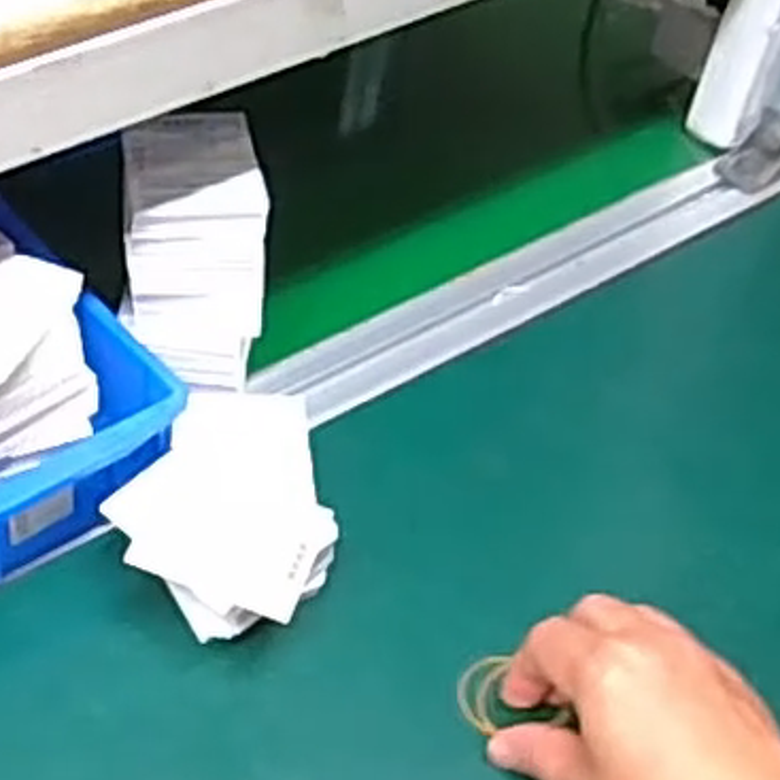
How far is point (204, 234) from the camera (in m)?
0.56
